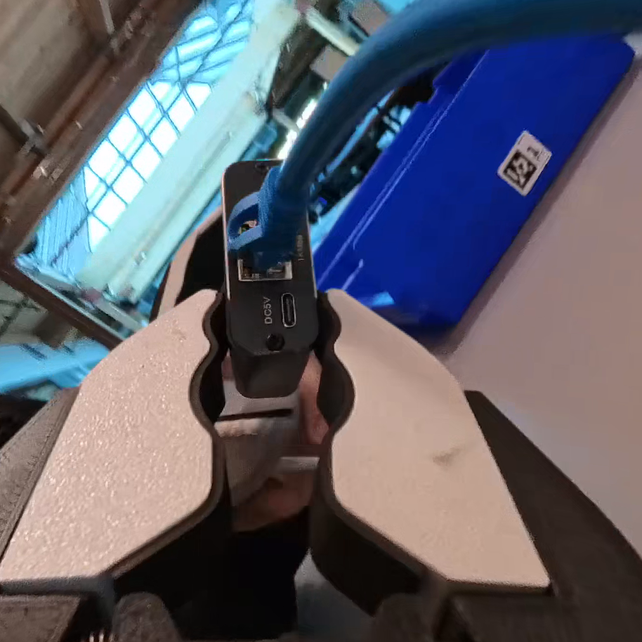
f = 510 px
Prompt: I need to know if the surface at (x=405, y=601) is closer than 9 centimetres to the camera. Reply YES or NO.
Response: YES.

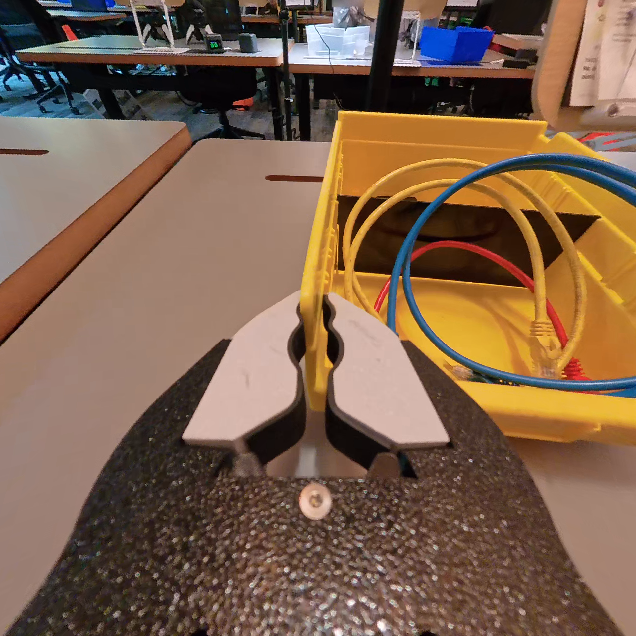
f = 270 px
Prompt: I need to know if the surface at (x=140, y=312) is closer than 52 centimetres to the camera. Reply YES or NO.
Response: YES.

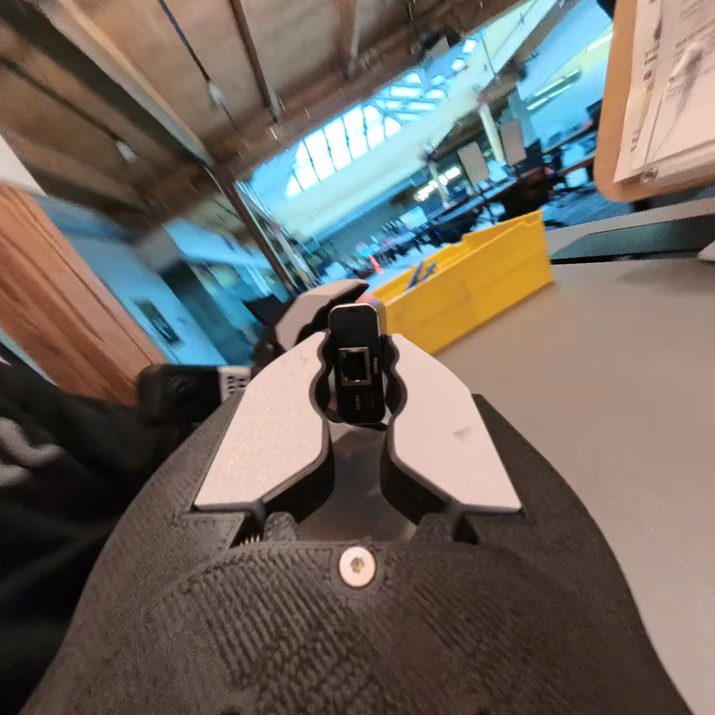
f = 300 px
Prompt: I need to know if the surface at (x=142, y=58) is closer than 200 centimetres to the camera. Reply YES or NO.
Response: NO.

